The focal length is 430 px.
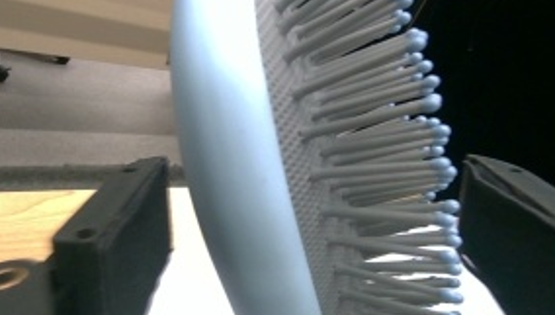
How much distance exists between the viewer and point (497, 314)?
0.362m

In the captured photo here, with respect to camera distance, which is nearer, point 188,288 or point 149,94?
point 188,288

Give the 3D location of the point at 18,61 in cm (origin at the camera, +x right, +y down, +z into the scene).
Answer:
(-106.4, -39.4, 171.4)

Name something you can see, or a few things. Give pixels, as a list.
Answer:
- brush (247, 167)

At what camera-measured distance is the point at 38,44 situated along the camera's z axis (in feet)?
3.745

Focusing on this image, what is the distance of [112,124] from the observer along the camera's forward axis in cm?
158.9

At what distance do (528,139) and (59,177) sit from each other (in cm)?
134.1

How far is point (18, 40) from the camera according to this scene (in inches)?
43.81

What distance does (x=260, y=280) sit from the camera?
0.074 m

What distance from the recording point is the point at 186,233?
31.8 centimetres

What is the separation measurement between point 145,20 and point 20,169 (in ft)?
1.856

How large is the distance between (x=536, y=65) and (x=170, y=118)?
1312 mm

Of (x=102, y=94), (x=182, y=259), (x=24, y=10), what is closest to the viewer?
(x=182, y=259)

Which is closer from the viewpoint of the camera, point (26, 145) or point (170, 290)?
point (170, 290)

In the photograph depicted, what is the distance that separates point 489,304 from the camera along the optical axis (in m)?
0.371

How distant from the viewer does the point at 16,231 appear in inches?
10.85

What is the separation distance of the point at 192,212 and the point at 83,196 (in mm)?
86

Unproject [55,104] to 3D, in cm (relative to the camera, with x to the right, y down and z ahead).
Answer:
(-82.5, -19.6, 155.5)
